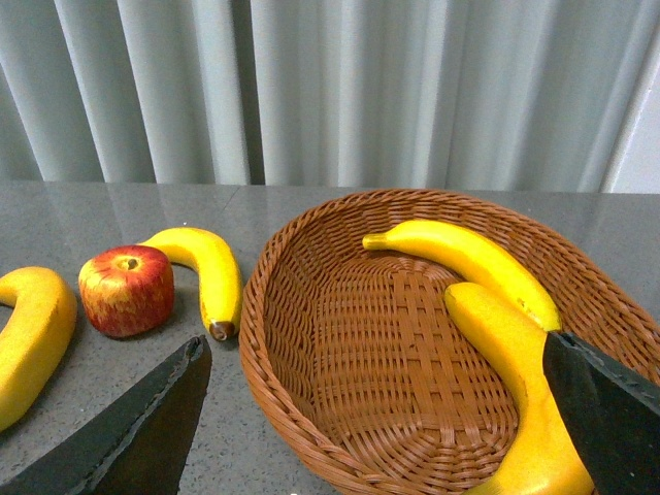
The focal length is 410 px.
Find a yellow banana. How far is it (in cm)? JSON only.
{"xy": [455, 246], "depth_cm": 37.9}
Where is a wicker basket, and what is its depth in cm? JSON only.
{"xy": [363, 373], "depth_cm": 28.5}
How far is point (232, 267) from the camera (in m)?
0.362
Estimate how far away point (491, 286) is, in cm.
33.7
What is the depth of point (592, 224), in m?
0.520
